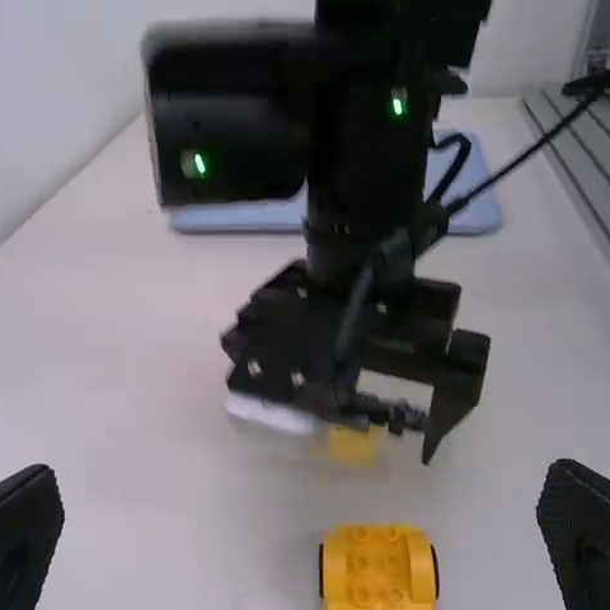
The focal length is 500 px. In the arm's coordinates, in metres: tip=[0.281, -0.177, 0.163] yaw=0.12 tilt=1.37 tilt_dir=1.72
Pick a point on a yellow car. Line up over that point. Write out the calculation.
Yellow car: pixel (379, 568)
Spot straight below the gripper: below the image
Gap right in the image: about 0.016 m
Gap up in the image: about 0.066 m
Image right, in the arm's axes = (cos(yaw), sin(yaw)) = (cos(0.12), sin(0.12)) = (0.993, 0.120)
Image up, in the arm's axes = (-sin(yaw), cos(yaw)) = (-0.120, 0.993)
Move = gap right * image right + gap up * image up = 0.016 * (0.993, 0.120) + 0.066 * (-0.120, 0.993) = (0.008, 0.067) m
New position = tip + move = (0.281, -0.177) + (0.008, 0.067) = (0.289, -0.110) m
Distance to move = sqrt(0.008^2 + 0.067^2) = 0.067 m
Lined up before the move (within 0.02 m)? 0.067 >= 0.02, so no
